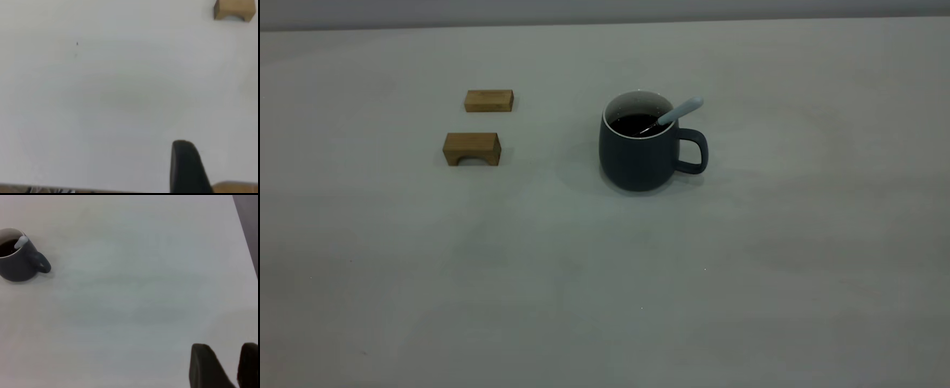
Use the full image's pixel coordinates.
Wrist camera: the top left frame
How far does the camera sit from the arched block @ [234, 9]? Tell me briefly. The arched block @ [234, 9] has a depth from the camera of 54.7 cm.
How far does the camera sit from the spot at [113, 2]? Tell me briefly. The spot at [113, 2] has a depth from the camera of 58.9 cm.
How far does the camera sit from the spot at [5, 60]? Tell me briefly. The spot at [5, 60] has a depth from the camera of 53.2 cm.
